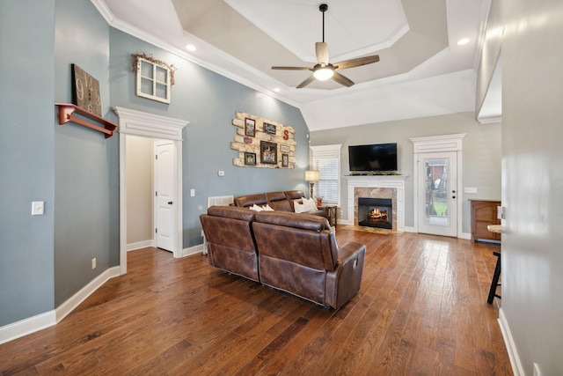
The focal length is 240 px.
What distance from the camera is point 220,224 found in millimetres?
3193

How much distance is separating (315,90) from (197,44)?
316 centimetres

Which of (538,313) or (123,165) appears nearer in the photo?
(538,313)

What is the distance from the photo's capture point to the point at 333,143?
24.9 ft

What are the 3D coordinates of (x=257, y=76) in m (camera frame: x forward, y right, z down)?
(5.34, -0.54, -2.48)

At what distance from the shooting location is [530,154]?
1423mm

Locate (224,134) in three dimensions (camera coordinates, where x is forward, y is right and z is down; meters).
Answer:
(5.07, -1.20, -1.13)

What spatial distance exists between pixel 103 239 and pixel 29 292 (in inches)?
44.6

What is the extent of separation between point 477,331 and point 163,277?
3659 mm

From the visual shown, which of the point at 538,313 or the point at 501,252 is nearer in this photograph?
the point at 538,313

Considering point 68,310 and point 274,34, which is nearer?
point 68,310

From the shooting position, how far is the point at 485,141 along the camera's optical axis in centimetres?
538

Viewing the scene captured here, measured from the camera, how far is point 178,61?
4219mm

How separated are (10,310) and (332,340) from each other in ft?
9.09

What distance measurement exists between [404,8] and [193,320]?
4566 mm

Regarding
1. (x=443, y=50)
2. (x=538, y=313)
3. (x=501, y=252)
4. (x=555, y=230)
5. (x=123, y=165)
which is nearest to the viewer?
(x=555, y=230)

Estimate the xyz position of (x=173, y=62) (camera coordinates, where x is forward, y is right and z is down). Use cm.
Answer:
(415, -186, -218)

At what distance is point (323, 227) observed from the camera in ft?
7.78

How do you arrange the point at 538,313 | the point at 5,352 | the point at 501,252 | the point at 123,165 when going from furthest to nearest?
the point at 123,165 > the point at 501,252 > the point at 5,352 > the point at 538,313

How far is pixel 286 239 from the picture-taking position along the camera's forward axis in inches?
102

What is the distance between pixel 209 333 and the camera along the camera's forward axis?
7.10 ft

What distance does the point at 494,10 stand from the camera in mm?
2514

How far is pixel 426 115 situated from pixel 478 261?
3671mm
